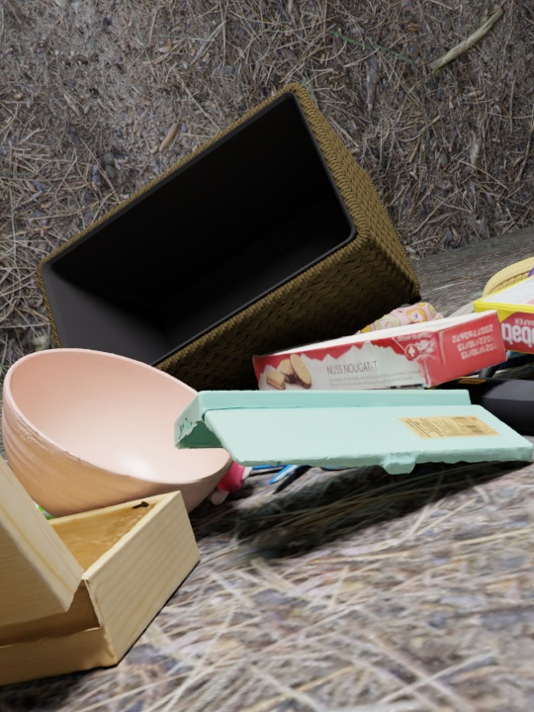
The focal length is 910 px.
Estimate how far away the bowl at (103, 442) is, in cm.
59.5
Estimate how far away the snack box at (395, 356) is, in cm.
72.7
